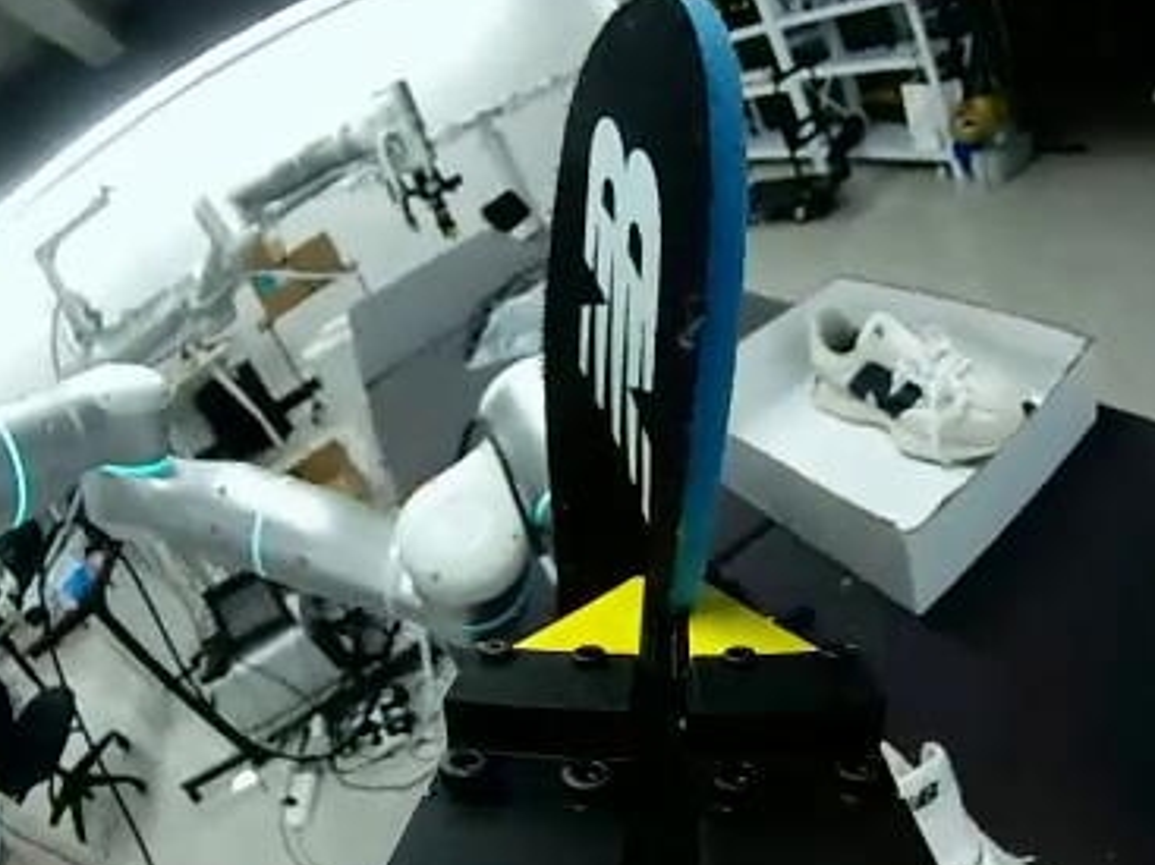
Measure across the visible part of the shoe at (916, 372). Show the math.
Actual size ≈ 11.5 cm
Endpoints: (887, 432), (936, 333)
Size in the image = √((936 − 887)² + (432 − 333)²) = 110 px
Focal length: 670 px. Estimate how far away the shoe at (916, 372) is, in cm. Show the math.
Depth = focal length × actual size / size in the image = 670 × 11.5 / 110 = 70.0 cm
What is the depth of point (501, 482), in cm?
47.6
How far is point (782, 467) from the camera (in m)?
0.578
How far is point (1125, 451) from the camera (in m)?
0.523
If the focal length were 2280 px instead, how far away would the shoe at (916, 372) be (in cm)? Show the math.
Depth = focal length × actual size / size in the image = 2280 × 11.5 / 110 = 238.4 cm
